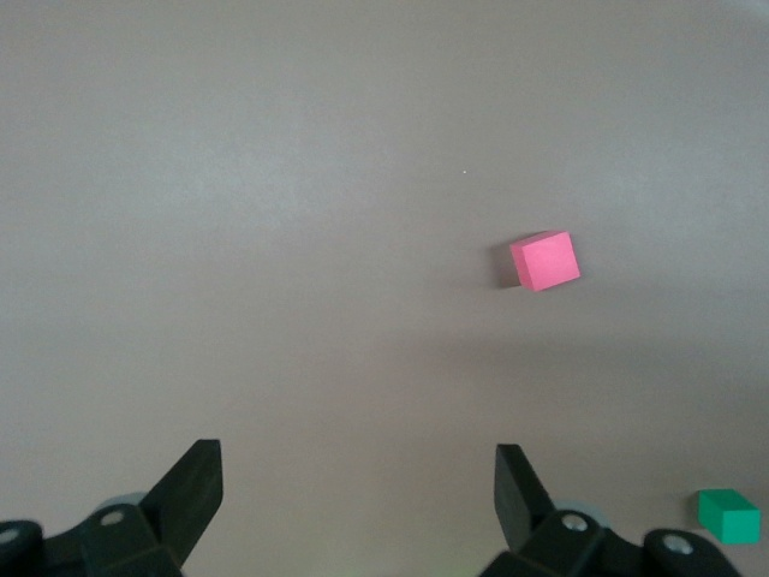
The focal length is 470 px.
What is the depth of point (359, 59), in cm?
59.5
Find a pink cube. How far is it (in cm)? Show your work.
Position in the image: (546, 261)
Edge pixels: (516, 269), (574, 251)
Apparent size = √((574 − 516)² + (269 − 251)²) = 61 px
Real size ≈ 7.2 cm
Depth = focal length × real size ÷ apparent size = 470 × 7.2 ÷ 61 = 55.5 cm
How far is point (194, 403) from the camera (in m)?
0.668
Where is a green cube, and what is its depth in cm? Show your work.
Position in the image: (729, 516)
Edge pixels: (729, 489), (729, 543)
Apparent size = 543 − 489 = 54 px
Real size ≈ 7.2 cm
Depth = focal length × real size ÷ apparent size = 470 × 7.2 ÷ 54 = 62.7 cm
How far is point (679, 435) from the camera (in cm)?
66.5
